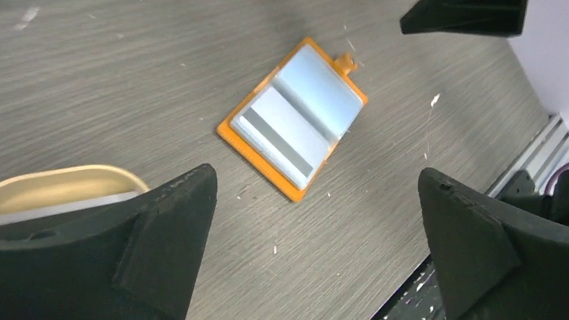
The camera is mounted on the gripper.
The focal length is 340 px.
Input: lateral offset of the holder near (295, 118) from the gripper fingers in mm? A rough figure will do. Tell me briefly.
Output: Probably 24 millimeters left.
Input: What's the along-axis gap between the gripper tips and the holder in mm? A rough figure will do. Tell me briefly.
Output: Approximately 149 millimeters.
